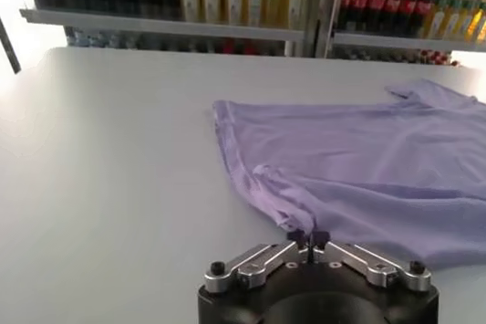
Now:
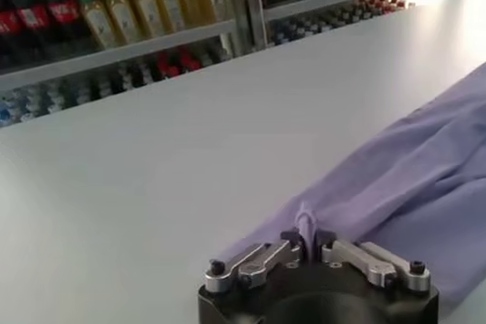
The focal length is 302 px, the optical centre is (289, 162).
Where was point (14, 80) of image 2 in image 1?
[104, 22]
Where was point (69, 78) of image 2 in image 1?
[147, 38]
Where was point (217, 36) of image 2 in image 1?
[283, 42]
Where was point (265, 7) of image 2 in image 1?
[334, 30]
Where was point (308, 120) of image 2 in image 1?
[339, 120]
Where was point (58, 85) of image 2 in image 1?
[136, 40]
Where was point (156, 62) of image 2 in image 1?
[222, 47]
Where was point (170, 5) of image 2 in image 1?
[253, 1]
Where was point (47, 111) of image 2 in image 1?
hidden
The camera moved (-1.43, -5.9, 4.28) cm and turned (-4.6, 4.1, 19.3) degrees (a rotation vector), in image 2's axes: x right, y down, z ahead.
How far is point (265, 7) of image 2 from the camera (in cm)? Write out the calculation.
Match in image 1: (334, 30)
Lens distortion: small
With the camera's turn undone = (334, 30) rotated by (4.6, -4.1, -19.3) degrees = (262, -3)
Shift in y = -3 − 7 = -10 px
Pixels from centre = -3 − 162 = -165 px
Depth = (focal length × move down − pixels from centre × move ahead) ÷ shift = (302 × (-5.9) − (-165) × 4.28) ÷ (-10) = (-1781.8 − (-706.2)) ÷ (-10) = -1075.6 ÷ (-10) = 107.6 cm
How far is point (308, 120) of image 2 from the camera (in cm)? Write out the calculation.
Match in image 1: (339, 120)
Lens distortion: small
With the camera's turn undone = (339, 120) rotated by (4.6, -4.1, -19.3) degrees = (297, 85)
Shift in y = 85 − 120 = -35 px
Pixels from centre = 85 − 162 = -77 px
Depth = (focal length × move down − pixels from centre × move ahead) ÷ shift = (302 × (-5.9) − (-77) × 4.28) ÷ (-35) = (-1781.8 − (-329.56)) ÷ (-35) = -1452.24 ÷ (-35) = 41.5 cm
